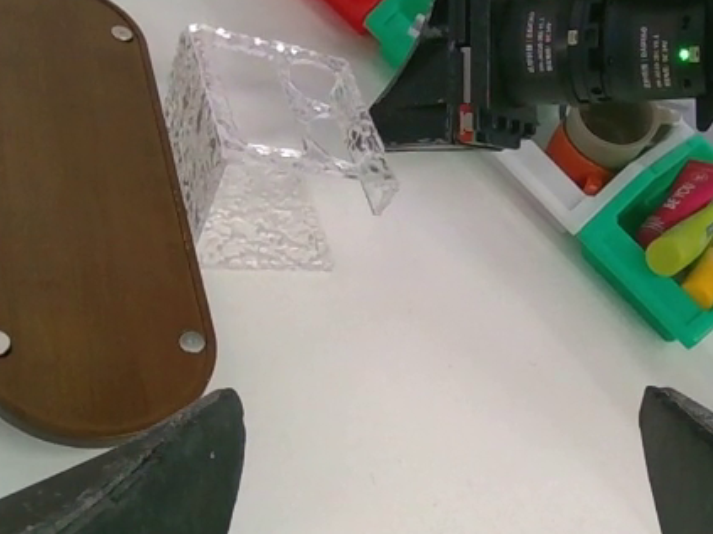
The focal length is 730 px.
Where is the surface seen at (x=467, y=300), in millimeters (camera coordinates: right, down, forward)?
(75, 23, 479)

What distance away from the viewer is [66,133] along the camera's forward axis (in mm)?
397

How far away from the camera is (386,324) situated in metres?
0.44

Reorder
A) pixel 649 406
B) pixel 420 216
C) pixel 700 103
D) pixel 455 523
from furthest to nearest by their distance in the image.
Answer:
1. pixel 420 216
2. pixel 455 523
3. pixel 700 103
4. pixel 649 406

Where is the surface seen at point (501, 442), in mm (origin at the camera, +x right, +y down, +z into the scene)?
(85, 103, 413)

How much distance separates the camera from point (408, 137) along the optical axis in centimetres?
42.5

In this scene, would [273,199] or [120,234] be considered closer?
[120,234]

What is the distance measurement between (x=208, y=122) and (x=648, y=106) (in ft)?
1.13

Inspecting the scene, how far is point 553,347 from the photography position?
486 mm

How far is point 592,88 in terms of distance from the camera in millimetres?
354

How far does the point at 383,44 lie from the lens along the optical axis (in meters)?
0.60

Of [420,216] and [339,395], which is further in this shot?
[420,216]

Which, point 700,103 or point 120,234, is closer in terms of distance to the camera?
point 700,103

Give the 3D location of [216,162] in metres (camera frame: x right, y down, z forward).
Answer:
(-0.067, -0.050, 0.370)

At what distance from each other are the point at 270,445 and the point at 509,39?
236 mm

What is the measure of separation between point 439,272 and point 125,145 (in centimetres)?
20.5

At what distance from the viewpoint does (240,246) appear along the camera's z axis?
16.87 inches

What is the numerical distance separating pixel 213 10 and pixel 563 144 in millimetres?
282

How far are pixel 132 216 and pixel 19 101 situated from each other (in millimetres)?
86

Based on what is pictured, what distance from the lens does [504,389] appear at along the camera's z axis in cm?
44.2

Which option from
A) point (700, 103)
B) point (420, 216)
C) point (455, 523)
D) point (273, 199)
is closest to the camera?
point (700, 103)

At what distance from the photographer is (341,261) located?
0.45 metres

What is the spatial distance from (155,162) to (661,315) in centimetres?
36.1
